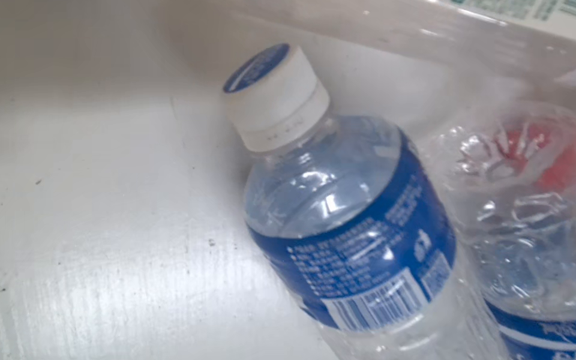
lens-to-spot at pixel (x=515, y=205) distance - 17.7 cm.
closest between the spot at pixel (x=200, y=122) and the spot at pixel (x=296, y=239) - The spot at pixel (x=296, y=239).
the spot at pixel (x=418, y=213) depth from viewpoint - 13.8 cm.
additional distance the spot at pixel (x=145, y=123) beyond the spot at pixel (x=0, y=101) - 2.7 cm.
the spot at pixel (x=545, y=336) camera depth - 21.3 cm.
